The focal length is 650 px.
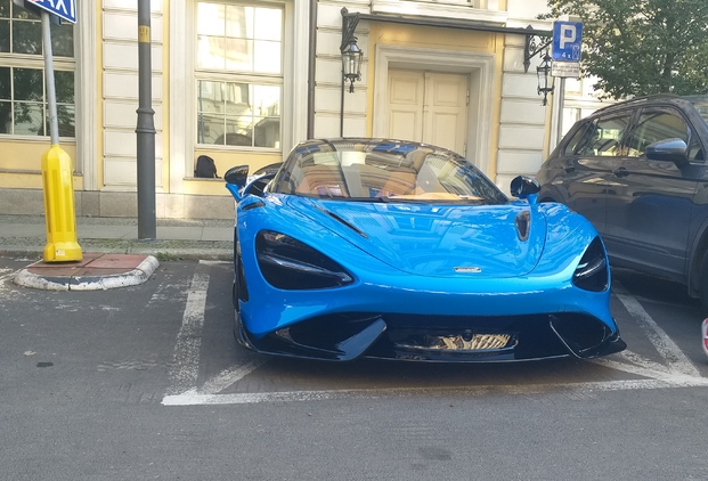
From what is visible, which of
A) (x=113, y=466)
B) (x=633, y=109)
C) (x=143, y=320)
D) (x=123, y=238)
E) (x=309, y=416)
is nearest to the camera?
(x=113, y=466)

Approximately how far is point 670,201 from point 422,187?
6.60 feet

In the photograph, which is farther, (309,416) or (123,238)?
(123,238)

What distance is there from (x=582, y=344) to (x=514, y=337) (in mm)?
378

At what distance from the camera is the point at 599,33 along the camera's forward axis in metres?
9.22

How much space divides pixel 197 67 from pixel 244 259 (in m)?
7.67

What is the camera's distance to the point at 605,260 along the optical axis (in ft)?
11.5

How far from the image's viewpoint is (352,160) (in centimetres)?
457

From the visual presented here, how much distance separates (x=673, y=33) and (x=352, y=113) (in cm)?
464

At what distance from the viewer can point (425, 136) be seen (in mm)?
11279

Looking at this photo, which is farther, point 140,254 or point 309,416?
point 140,254

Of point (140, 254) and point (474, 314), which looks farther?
point (140, 254)

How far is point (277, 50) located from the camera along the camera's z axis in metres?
10.5

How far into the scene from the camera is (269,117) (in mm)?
10651

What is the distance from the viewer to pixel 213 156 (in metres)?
10.5

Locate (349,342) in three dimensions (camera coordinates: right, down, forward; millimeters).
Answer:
(-22, 492, 3112)

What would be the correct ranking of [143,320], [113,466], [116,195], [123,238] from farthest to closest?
[116,195] → [123,238] → [143,320] → [113,466]

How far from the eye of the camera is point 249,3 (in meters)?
10.3

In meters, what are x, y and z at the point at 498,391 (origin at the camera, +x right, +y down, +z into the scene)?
(0.74, 0.77, 3.28)

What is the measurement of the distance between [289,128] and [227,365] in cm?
729

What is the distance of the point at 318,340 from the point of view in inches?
125

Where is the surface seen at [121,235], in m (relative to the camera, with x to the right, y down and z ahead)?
(-2.84, -0.06, 7.87)

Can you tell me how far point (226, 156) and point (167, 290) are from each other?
538cm
